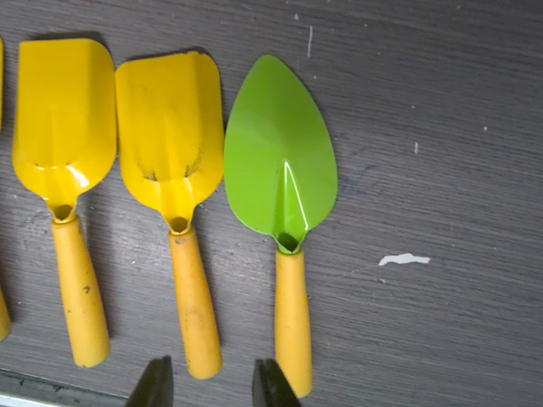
**I want to know the distance between the gripper fingertips and the yellow shovel at pixel (168,89).**
The gap is 6.0 in.

**Fingertips to the green shovel at pixel (279,151): how far?**
Looks like 5.3 in.

